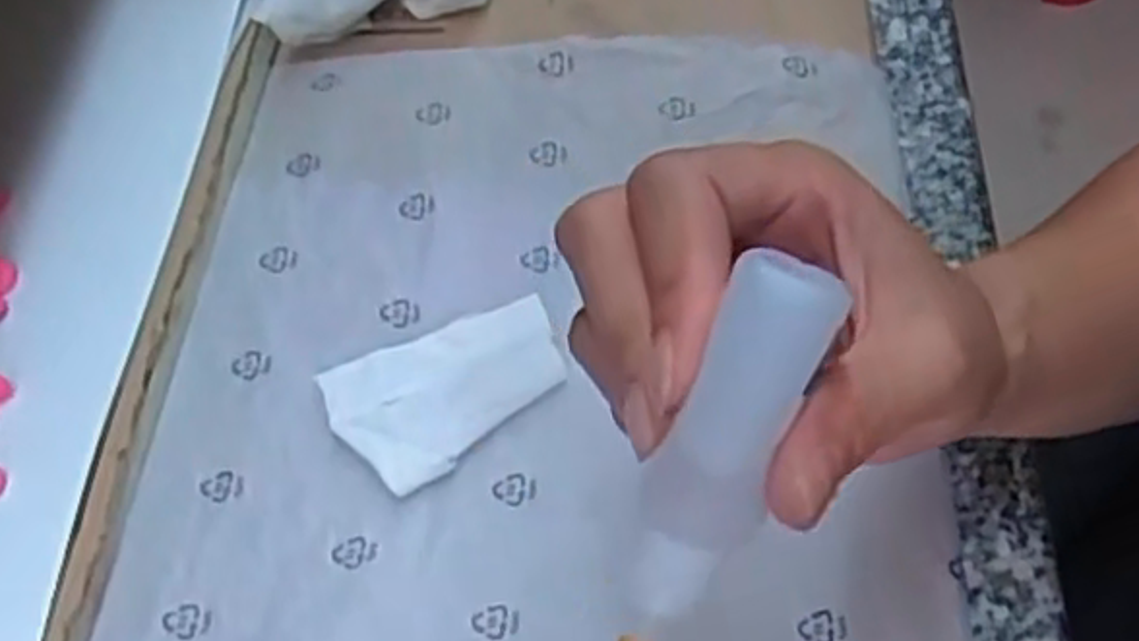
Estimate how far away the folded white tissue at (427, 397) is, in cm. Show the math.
Edges: (333, 434), (558, 346)
Physical span ≈ 7.0 cm
Span in pixels = sqrt((558 - 333)^2 + (434 - 346)^2) = 242 px
Focal length ≈ 1180 px
Depth = focal length * physical span / span in pixels = 1180 * 7.0 / 242 = 34.1 cm
